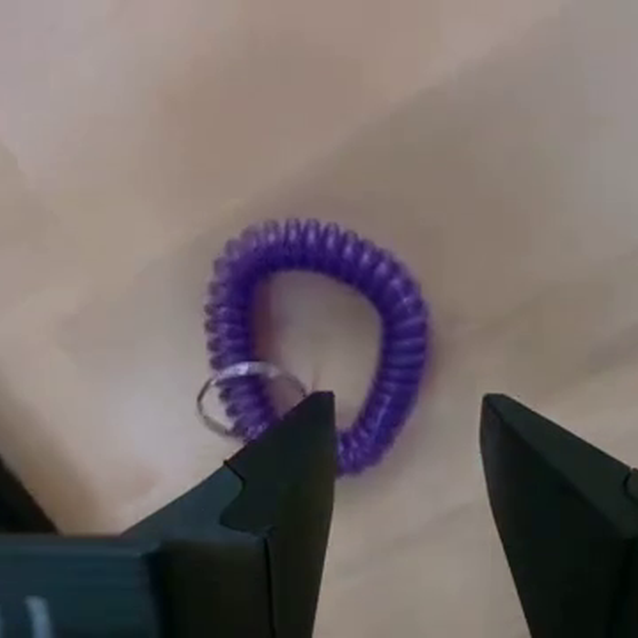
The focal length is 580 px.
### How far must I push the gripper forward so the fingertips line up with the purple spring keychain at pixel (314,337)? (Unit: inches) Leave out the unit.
1.1

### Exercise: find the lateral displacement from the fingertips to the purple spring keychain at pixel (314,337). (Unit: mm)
22 to the left

